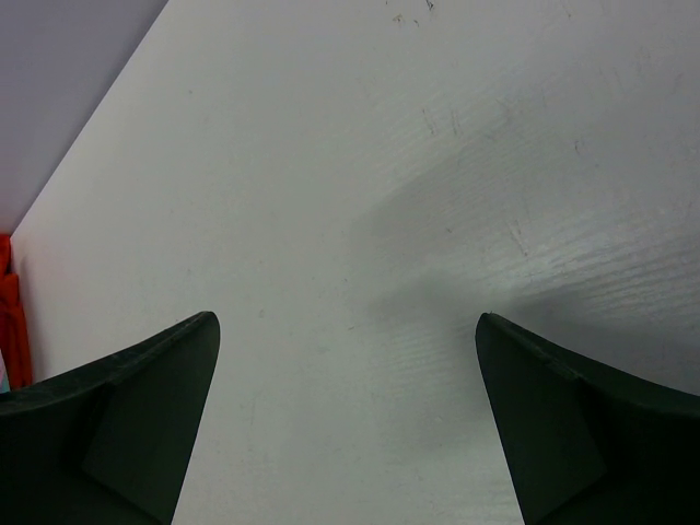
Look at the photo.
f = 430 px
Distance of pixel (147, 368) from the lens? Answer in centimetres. 9.8cm.
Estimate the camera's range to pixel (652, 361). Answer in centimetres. 13.1cm.
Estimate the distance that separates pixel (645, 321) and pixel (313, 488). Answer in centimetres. 17.4cm.
